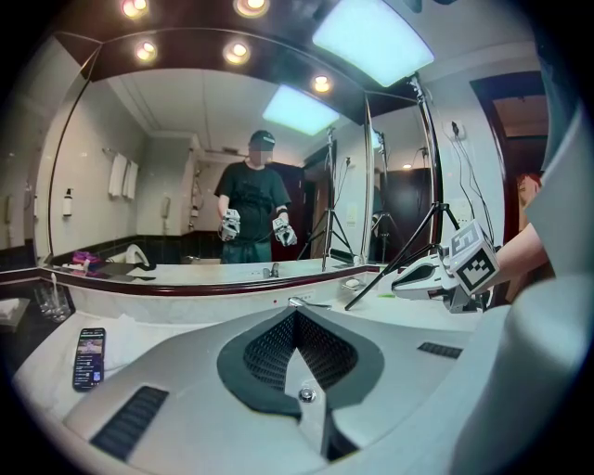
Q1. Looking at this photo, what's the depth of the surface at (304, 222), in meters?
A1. 2.355

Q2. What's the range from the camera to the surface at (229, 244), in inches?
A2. 39.3

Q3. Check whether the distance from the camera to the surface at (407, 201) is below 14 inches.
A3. No

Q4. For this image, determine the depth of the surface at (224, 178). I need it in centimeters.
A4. 94.2

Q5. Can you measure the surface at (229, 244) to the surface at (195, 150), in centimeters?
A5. 152.1

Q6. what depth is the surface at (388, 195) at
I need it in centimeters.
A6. 90.3

